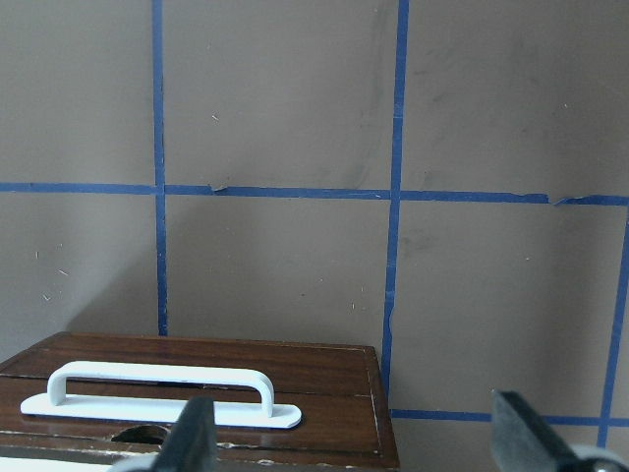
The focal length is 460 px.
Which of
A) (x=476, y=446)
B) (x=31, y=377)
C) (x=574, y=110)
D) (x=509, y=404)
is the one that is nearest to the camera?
(x=509, y=404)

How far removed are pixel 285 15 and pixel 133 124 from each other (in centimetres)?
18.6

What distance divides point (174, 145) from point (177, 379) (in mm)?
241

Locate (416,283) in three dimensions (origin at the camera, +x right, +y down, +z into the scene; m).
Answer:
(0.103, 0.047, 0.469)

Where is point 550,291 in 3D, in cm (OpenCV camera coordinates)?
(23.9, 5.5, 46.4)

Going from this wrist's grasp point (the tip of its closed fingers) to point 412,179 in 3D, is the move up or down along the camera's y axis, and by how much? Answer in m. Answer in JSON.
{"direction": "up", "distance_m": 0.116}

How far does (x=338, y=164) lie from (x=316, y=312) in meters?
0.154

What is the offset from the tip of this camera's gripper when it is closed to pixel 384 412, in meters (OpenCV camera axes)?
(0.040, 0.075, 0.185)

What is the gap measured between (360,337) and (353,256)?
8.7 centimetres

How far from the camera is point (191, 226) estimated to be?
47.3 cm

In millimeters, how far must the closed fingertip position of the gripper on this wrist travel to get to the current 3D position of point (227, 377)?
185

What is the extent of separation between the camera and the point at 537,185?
0.450 meters

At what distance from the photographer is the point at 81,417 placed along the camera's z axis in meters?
0.322

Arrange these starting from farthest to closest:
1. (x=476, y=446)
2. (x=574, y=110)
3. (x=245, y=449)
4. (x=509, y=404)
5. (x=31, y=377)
(x=476, y=446), (x=574, y=110), (x=31, y=377), (x=245, y=449), (x=509, y=404)

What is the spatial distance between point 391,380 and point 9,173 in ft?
1.498

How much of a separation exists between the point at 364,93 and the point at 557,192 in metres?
0.214

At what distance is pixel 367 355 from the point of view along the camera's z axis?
17.91 inches

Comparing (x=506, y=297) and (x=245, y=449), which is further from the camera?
(x=506, y=297)

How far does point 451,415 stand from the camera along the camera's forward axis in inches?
19.19

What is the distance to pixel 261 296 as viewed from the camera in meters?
0.479

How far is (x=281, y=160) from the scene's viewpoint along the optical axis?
0.458m

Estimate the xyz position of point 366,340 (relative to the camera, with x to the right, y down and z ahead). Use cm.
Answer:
(5.3, 10.8, 48.0)

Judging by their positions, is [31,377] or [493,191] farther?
[493,191]

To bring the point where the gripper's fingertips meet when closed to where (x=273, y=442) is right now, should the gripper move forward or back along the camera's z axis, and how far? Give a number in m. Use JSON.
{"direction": "forward", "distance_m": 0.142}

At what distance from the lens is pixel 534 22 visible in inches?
16.86

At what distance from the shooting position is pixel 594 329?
46.7cm

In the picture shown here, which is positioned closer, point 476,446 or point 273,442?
point 273,442
